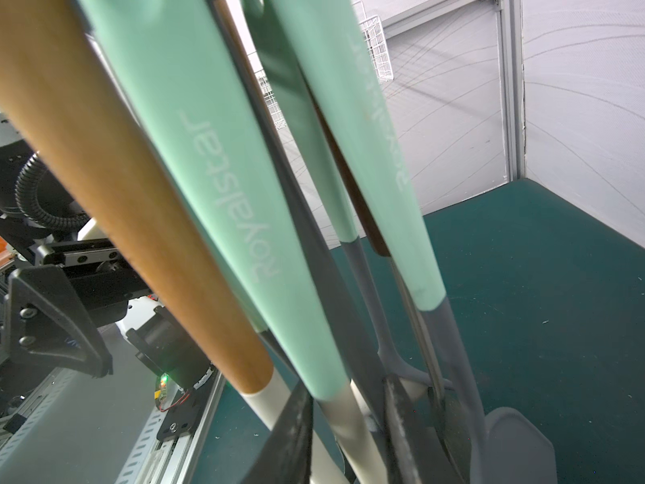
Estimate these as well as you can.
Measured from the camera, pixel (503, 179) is 654 mm away.
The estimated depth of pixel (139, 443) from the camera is 481 mm.
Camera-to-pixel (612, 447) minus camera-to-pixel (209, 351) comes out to 160 mm.
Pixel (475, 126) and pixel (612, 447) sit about 562 mm from each other.
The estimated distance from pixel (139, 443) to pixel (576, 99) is 914 mm.
